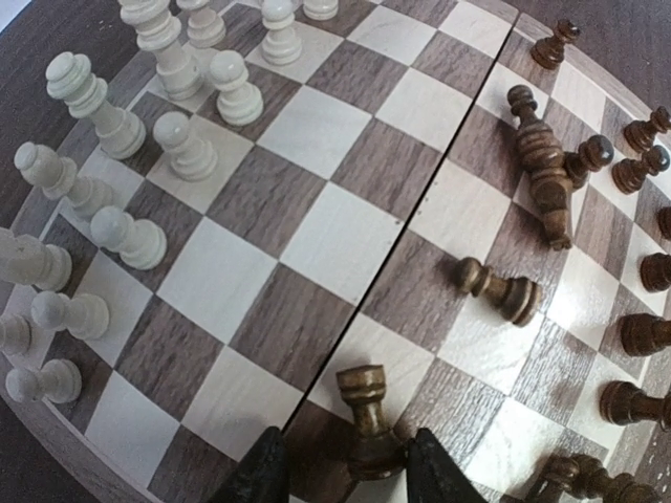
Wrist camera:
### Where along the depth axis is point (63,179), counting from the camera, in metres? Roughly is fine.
About 0.08 m from the camera.

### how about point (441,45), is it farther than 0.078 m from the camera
yes

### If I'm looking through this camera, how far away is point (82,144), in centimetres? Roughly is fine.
That's 11 cm.

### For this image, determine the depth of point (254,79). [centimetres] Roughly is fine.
Around 12 cm.

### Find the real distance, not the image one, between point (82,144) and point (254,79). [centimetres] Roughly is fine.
8 cm

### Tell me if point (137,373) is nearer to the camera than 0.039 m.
no

